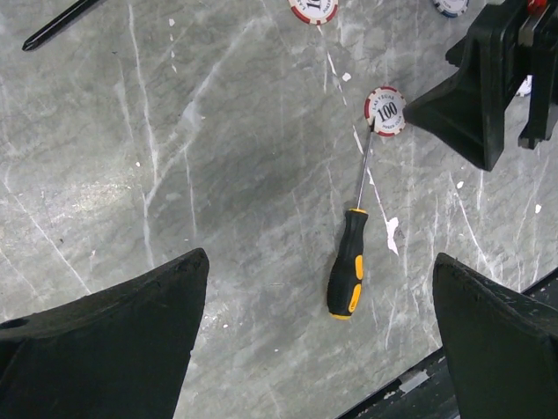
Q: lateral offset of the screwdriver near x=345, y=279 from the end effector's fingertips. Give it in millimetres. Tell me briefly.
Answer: 13 mm right, roughly.
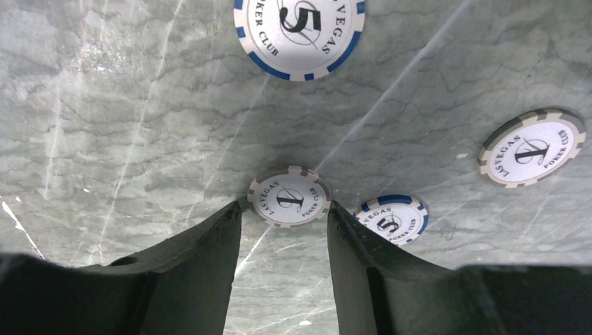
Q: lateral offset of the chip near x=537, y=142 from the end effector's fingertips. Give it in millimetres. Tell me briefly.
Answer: 105 mm right, roughly.
